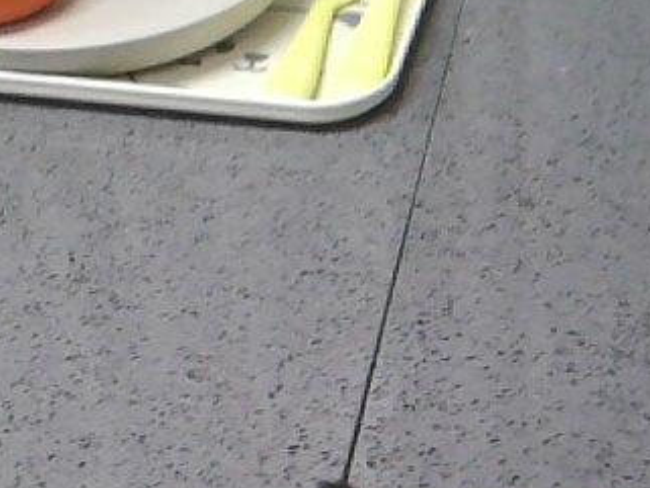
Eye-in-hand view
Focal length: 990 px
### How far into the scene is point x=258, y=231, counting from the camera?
378 mm

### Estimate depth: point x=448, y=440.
297 mm

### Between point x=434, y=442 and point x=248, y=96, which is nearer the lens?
point x=434, y=442

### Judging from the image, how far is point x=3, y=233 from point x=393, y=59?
190 mm

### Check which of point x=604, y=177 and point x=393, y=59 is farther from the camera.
point x=393, y=59

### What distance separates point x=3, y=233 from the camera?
385 mm

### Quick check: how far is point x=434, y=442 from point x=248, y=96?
187 mm

